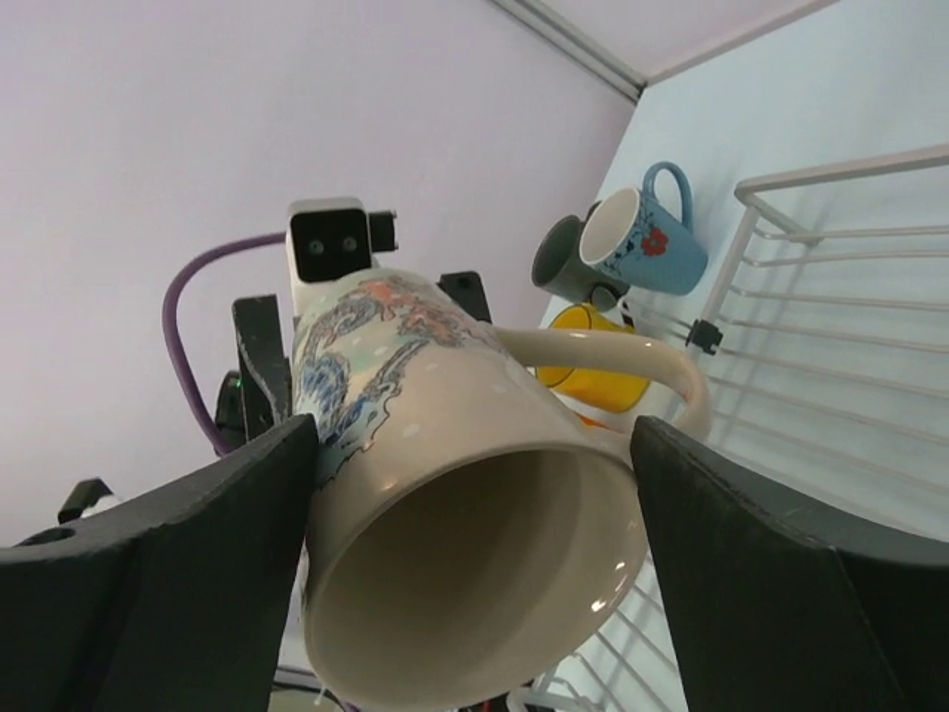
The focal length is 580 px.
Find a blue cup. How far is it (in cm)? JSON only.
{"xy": [633, 241], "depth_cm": 50.8}
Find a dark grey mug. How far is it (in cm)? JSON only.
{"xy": [558, 270], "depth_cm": 65.1}
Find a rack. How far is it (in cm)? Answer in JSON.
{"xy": [828, 370], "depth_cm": 39.7}
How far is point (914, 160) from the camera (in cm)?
29.8
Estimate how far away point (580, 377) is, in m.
0.535
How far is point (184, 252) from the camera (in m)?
0.721
